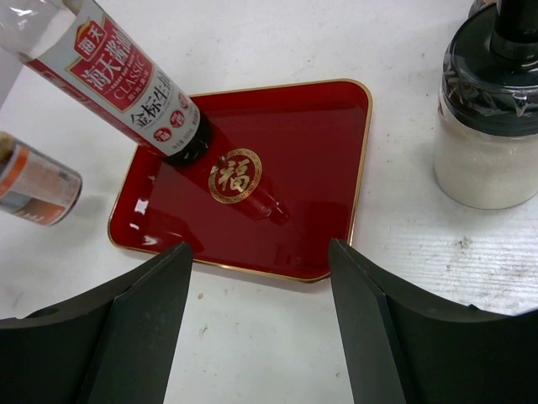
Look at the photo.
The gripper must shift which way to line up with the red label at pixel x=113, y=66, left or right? left
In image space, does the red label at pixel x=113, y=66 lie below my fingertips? no
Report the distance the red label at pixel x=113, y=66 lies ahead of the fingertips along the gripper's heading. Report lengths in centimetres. 13.9
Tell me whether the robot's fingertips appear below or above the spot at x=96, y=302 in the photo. above
